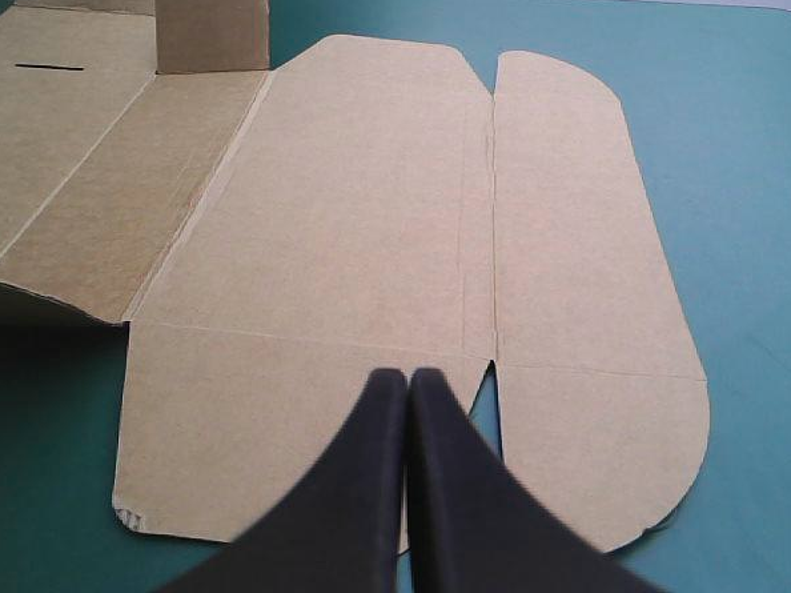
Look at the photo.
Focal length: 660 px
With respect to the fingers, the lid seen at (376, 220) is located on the left.
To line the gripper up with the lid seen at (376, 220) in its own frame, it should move 17 millimeters to the left and 61 millimeters down.
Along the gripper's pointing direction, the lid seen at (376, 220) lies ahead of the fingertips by 290 millimeters.
